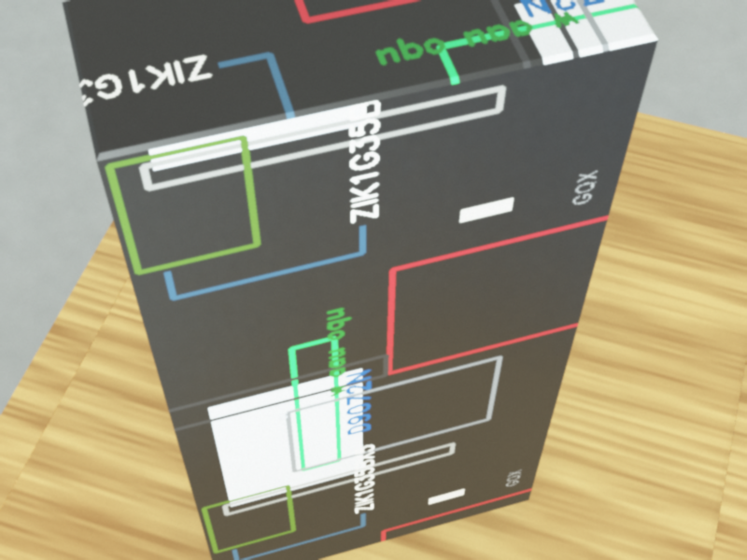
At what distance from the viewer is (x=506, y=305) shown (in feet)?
0.84

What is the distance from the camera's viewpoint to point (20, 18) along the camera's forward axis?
226.0 cm

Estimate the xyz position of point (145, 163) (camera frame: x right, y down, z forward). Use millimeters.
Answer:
(-36, -19, 187)

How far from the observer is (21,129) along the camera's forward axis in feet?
6.88

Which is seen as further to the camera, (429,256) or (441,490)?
(441,490)

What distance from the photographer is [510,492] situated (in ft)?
1.14

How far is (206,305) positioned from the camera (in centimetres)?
22.3

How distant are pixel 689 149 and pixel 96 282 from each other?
22.2 centimetres

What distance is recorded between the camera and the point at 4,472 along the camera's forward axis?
36.0 centimetres

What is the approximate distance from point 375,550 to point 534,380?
0.09 meters

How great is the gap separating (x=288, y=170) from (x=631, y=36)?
0.205 feet

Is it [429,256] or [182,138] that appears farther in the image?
[429,256]

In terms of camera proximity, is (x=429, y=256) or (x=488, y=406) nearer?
(x=429, y=256)

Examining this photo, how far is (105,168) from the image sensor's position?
0.18m

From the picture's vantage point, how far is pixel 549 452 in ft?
1.20

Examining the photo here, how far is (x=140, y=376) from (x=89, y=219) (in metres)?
1.66

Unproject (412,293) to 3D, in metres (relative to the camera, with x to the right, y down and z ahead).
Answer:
(0.008, 0.003, 0.241)
